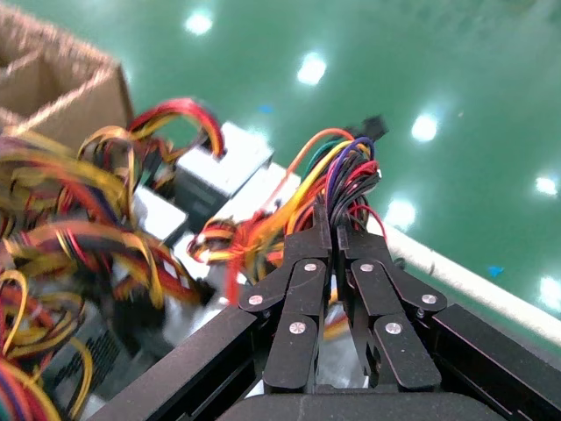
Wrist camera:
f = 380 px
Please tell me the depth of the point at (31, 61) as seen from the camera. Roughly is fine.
423 mm
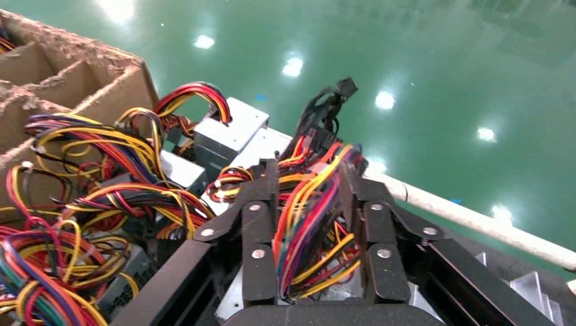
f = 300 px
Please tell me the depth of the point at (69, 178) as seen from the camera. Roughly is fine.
290 mm
